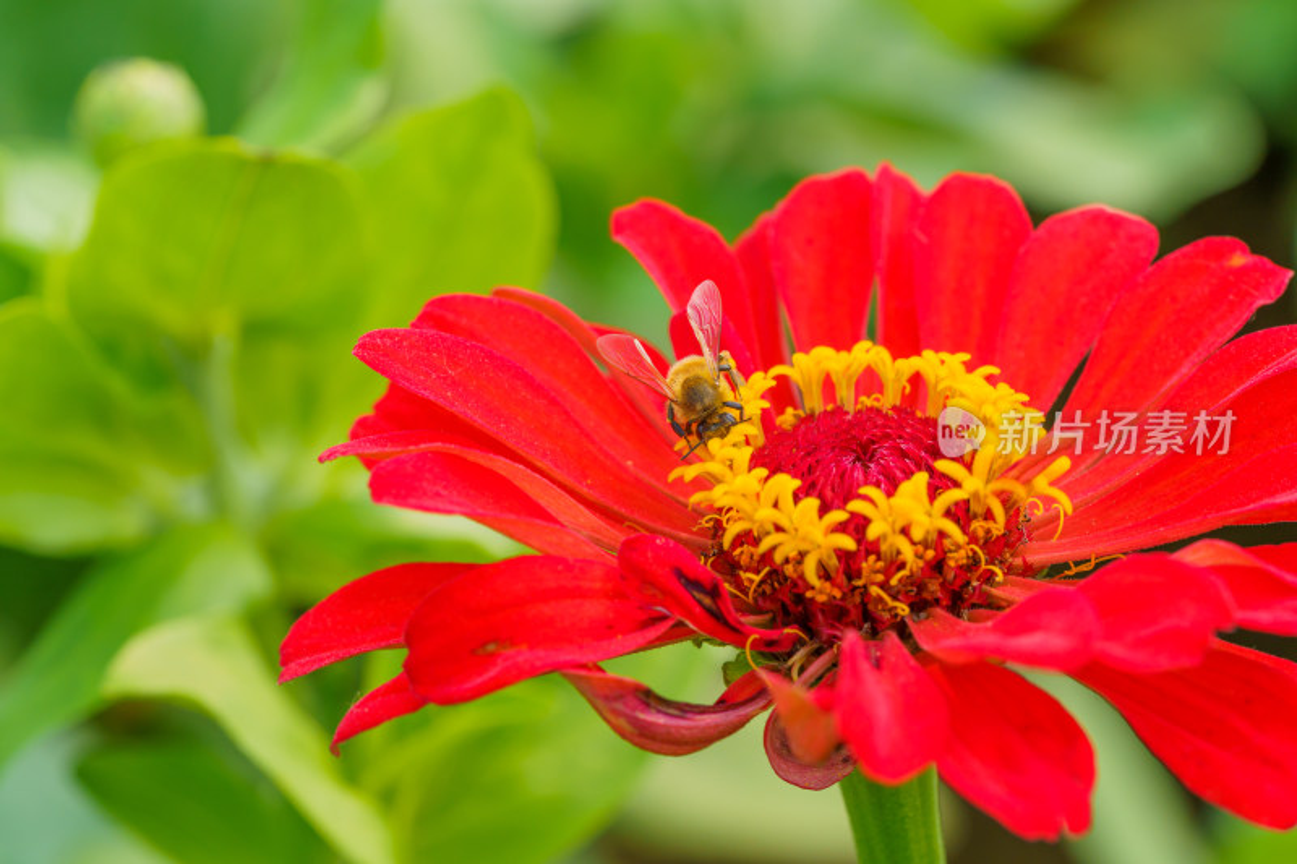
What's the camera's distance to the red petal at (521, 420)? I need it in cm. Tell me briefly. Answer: The z-distance from the camera to the red petal at (521, 420) is 16.6cm.
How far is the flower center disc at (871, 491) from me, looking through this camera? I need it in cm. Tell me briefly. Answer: The camera is separated from the flower center disc at (871, 491) by 16.8cm.
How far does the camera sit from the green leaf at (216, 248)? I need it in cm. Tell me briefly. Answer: The depth of the green leaf at (216, 248) is 18.9cm.
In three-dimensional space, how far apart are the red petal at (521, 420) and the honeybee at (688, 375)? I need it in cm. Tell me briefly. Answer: The honeybee at (688, 375) lies at a distance from the red petal at (521, 420) of about 1.7cm.
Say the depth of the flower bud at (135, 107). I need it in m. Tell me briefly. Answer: Along the camera's viewing axis, the flower bud at (135, 107) is 0.199m out.
